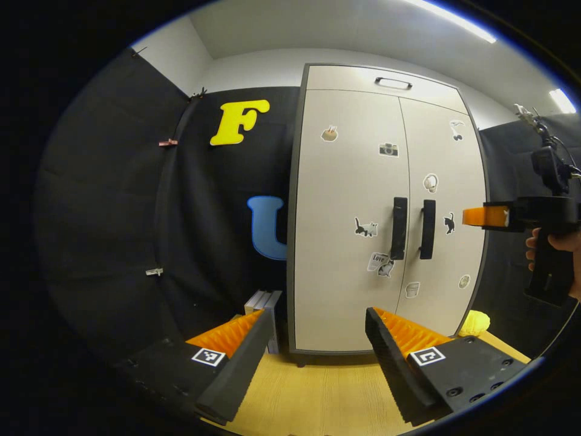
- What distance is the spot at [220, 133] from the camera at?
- ~87.7cm.
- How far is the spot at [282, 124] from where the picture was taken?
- ~85.9cm.
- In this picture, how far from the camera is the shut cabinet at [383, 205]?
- ~38.8cm.
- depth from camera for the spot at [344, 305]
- ~40.9cm.
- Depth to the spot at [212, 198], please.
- ~88.1cm.
